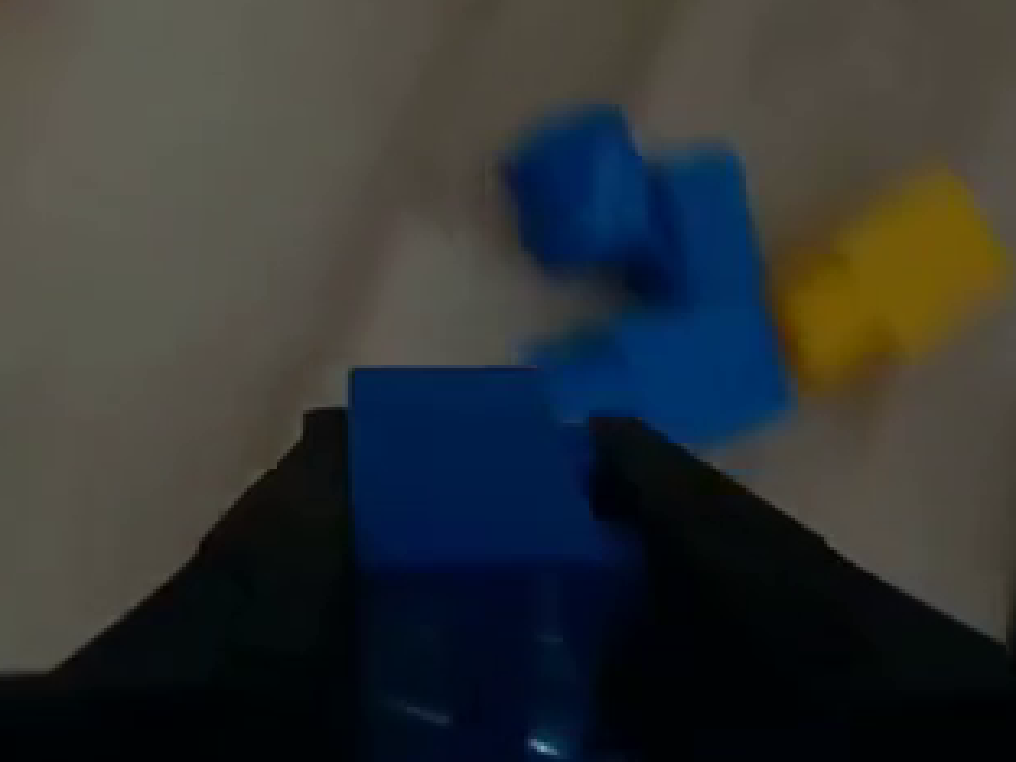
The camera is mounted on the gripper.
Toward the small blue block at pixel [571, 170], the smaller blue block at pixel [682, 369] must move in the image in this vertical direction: up.
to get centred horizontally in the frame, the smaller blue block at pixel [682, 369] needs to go left.
